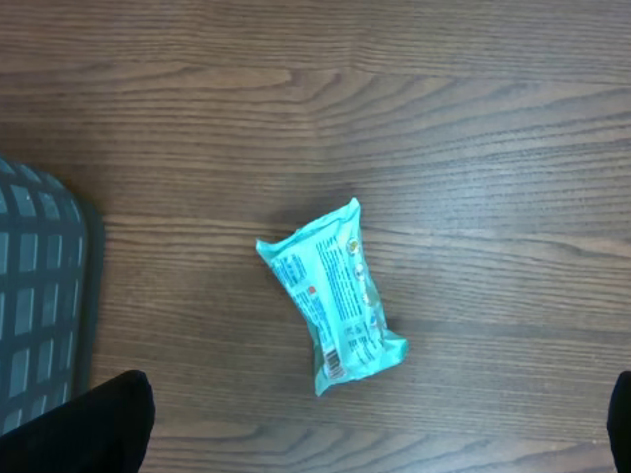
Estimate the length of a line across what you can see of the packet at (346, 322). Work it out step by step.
Real size ≈ 11.9 cm
Edges: (307, 225), (369, 376)
Apparent size = √((369 − 307)² + (376 − 225)²) = 163 px
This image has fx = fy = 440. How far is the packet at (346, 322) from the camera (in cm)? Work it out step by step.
Distance = focal length × real size ÷ apparent size = 440 × 11.9 ÷ 163 = 32.1 cm
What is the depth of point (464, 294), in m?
0.343
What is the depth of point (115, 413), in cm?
8.3
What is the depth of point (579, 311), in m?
0.342
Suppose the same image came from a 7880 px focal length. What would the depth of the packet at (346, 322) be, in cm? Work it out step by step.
Distance = focal length × real size ÷ apparent size = 7880 × 11.9 ÷ 163 = 575.3 cm
